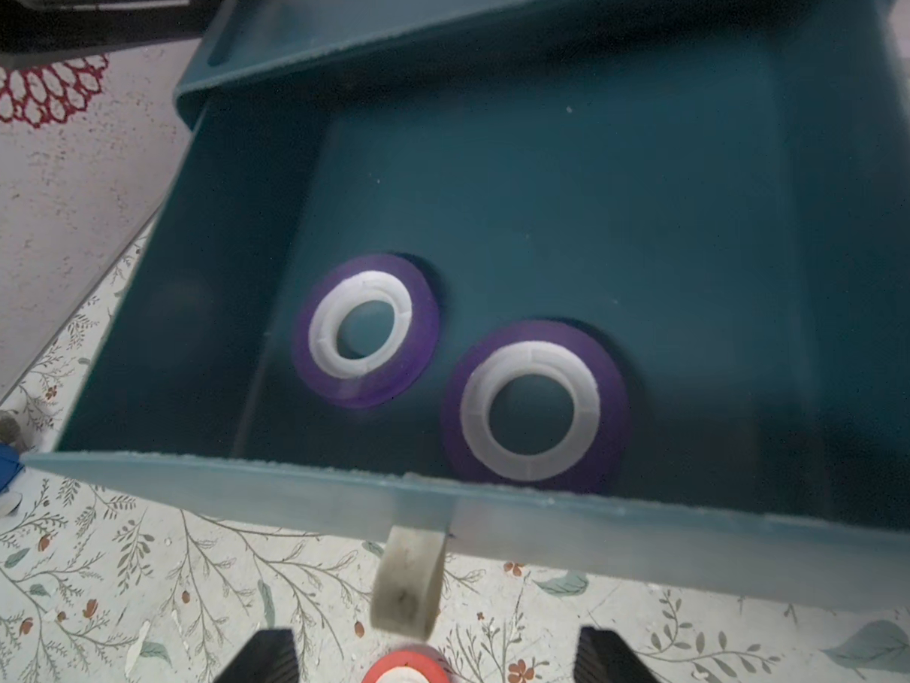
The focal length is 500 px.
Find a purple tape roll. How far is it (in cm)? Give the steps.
Position in the image: (367, 380)
Edges: (308, 386), (424, 278)
Size in the image = sqrt((424 - 308)^2 + (386 - 278)^2) = 158 px
Actual size: about 5.2 cm
Depth = focal length * actual size / size in the image = 500 * 5.2 / 158 = 16.5 cm
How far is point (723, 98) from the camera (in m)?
0.155
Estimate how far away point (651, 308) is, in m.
0.148
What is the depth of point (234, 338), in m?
0.180
